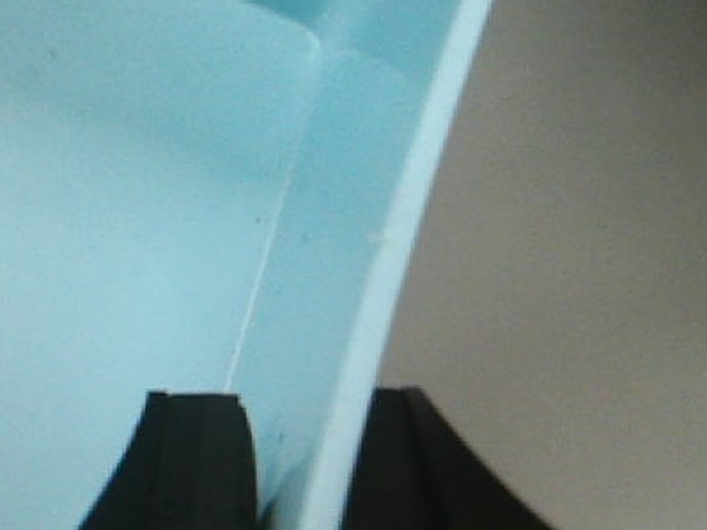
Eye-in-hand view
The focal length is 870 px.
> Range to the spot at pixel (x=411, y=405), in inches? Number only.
4.2
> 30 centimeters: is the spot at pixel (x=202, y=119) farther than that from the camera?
No.
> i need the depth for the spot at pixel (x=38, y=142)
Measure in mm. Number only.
189
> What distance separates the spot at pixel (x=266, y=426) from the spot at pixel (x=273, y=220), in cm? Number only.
8.3
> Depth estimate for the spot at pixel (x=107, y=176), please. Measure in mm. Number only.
196
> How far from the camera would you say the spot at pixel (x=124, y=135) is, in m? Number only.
0.198
